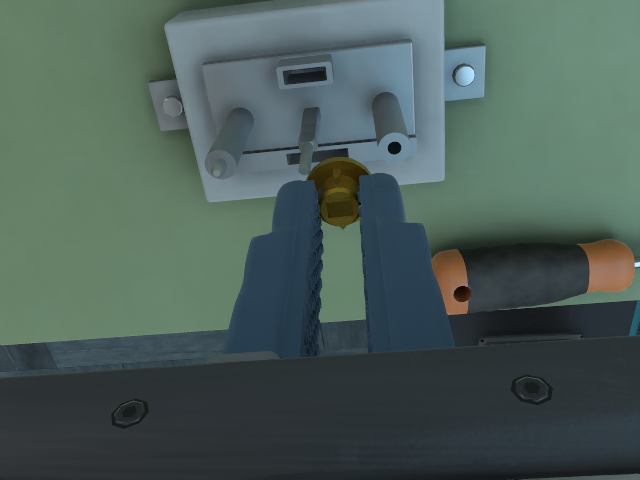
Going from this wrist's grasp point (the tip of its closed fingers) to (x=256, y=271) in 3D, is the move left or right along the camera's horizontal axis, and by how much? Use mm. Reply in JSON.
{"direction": "left", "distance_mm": 19}

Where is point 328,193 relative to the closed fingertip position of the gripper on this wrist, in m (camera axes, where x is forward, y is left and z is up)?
(-0.006, 0.003, 0.004)

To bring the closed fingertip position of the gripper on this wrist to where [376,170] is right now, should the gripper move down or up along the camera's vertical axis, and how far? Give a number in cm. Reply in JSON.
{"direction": "up", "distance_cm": 2.2}

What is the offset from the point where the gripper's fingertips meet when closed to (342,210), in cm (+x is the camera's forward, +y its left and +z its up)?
(0.0, -0.1, -0.1)

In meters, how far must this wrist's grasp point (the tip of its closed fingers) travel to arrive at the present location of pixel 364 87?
0.083

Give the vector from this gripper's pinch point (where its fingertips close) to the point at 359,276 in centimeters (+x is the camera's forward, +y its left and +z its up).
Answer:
(15.5, -1.6, -3.0)

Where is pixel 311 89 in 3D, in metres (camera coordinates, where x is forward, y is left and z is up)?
(0.229, 0.003, 0.061)

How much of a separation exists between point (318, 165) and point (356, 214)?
1.9 centimetres

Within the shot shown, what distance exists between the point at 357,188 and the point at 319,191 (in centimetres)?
1.1

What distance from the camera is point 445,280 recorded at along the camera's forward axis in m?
0.283

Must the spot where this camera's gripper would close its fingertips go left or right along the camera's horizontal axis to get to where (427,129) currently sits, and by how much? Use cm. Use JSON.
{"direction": "right", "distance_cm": 4.0}

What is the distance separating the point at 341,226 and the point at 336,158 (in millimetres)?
20

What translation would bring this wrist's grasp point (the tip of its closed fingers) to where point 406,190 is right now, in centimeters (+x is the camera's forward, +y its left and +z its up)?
(12.7, -3.8, 1.6)

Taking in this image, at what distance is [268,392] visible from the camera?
0.241 feet

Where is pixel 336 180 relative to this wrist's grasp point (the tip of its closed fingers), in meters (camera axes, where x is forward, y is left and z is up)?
(-0.006, 0.001, 0.007)

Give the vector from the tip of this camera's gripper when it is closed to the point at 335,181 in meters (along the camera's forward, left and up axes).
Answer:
(-0.005, 0.001, 0.007)

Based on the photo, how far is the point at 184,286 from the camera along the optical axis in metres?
0.326

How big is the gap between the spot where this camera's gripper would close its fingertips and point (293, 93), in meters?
0.085

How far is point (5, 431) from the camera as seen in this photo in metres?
0.073

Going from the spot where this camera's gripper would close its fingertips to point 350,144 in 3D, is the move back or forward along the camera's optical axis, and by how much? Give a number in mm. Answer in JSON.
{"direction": "forward", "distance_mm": 75}
